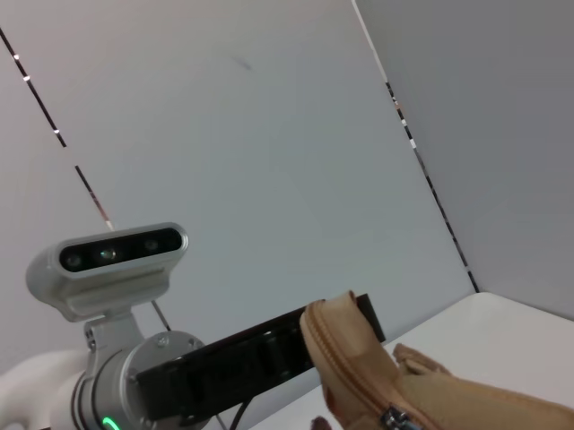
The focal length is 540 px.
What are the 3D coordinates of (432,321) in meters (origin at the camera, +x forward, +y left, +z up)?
(0.743, -0.190, -0.143)

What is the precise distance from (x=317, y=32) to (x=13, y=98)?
0.374 metres

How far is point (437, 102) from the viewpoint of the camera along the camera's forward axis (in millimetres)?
649

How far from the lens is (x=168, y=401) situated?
0.760 feet

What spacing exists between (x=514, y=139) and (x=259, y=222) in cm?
32.1

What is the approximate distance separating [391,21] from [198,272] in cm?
39.1

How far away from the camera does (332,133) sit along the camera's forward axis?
0.720 m

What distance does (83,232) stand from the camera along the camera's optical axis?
2.161ft

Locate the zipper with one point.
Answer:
(392,417)

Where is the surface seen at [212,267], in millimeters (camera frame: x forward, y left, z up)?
(699, 104, -66)

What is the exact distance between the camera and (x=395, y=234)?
29.49 inches

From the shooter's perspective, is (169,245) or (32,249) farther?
(32,249)

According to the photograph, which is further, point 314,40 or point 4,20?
point 314,40

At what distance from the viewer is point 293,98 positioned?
0.705m

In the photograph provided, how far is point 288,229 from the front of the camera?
71.7 cm

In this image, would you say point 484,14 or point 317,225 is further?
point 317,225

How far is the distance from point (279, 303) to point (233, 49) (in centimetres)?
33.2

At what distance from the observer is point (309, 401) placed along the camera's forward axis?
69.4 cm
